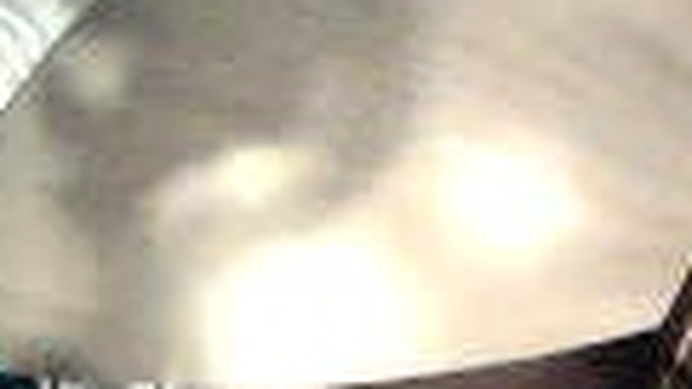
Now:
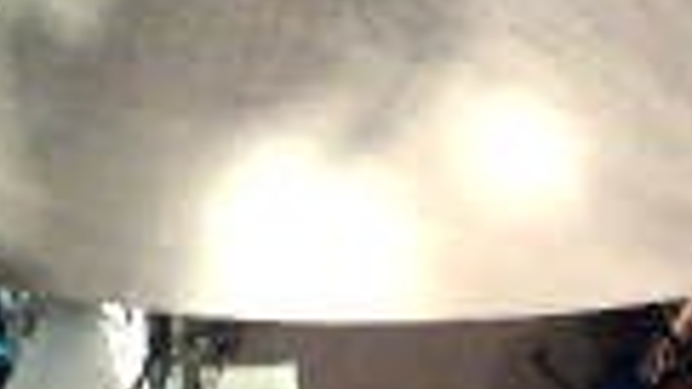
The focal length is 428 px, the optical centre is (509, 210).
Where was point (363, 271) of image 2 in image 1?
[354, 340]
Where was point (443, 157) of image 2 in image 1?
[408, 240]
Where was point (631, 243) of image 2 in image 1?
[592, 283]
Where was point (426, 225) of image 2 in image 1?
[401, 297]
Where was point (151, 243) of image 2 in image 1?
[179, 334]
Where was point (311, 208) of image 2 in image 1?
[306, 294]
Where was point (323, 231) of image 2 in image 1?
[317, 311]
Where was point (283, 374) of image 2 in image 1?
out of view
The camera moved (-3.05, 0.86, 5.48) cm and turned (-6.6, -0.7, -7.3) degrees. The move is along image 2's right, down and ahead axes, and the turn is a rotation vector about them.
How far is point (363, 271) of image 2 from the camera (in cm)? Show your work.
Match in image 1: (354, 340)
Lens distortion: too large to triangulate
Depth by eye ≈ 26.0 cm
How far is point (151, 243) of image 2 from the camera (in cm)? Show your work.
Match in image 1: (179, 334)
Lens distortion: too large to triangulate
Depth by eye ≈ 19.1 cm
